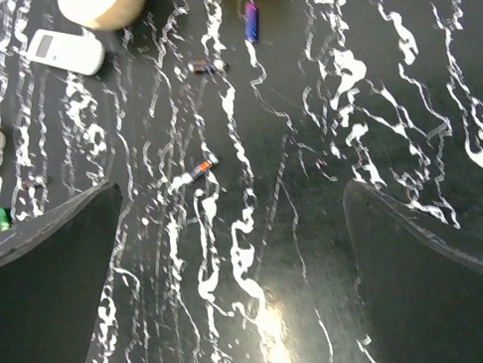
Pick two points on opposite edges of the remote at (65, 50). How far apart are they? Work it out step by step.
Actual size: about 5.0 cm
Edge pixels: (62, 69), (69, 33)
Apparent size = sqrt((69 - 62)^2 + (69 - 33)^2) = 37 px
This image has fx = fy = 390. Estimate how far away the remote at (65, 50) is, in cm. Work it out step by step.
Depth = focal length * actual size / apparent size = 390 * 5.0 / 37 = 52.7 cm
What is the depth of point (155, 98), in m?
0.456
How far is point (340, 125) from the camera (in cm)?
35.0
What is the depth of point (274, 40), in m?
0.404
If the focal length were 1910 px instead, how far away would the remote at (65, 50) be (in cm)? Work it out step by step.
Depth = focal length * actual size / apparent size = 1910 * 5.0 / 37 = 258.1 cm
